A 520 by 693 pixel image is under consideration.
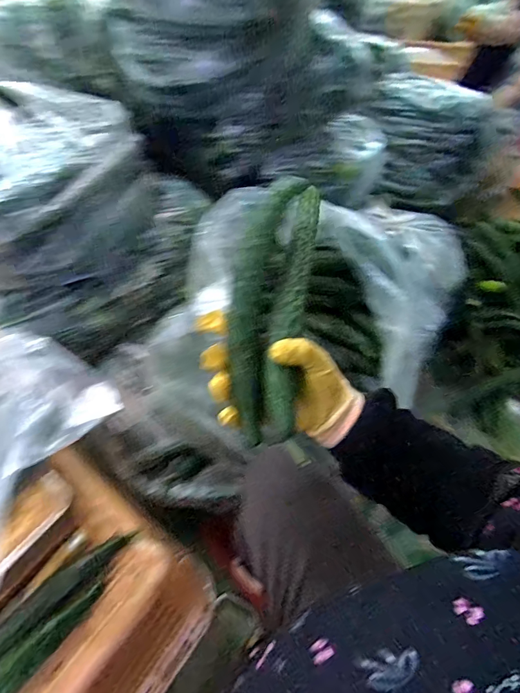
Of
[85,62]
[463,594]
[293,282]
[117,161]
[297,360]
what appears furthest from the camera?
[85,62]

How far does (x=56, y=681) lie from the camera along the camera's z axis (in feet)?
1.49

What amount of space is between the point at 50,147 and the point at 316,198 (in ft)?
1.45

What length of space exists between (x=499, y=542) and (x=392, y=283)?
35.5 cm

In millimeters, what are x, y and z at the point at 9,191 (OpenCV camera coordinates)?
(-368, -228, 574)

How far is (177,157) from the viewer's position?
32.91 inches

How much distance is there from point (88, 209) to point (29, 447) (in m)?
0.42

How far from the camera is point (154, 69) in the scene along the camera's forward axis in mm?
714

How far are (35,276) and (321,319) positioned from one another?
0.50m

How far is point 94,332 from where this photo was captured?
0.71 meters

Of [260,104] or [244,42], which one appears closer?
[244,42]

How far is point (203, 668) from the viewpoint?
2.488 ft

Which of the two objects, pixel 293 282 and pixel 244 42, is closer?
pixel 293 282

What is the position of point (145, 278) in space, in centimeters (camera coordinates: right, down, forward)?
(-21.1, -12.7, 72.1)

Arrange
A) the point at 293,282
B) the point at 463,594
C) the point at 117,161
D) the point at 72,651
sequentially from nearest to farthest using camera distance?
the point at 463,594 < the point at 293,282 < the point at 72,651 < the point at 117,161

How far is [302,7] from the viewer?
0.71m

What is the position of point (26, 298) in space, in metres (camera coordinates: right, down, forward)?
(-0.402, -0.083, 0.672)

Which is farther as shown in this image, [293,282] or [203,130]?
[203,130]

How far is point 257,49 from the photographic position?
2.308ft

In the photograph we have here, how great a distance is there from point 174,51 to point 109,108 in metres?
0.15

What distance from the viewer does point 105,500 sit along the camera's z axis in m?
0.58

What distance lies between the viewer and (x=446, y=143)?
124.9 cm

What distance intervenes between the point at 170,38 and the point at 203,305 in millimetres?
513
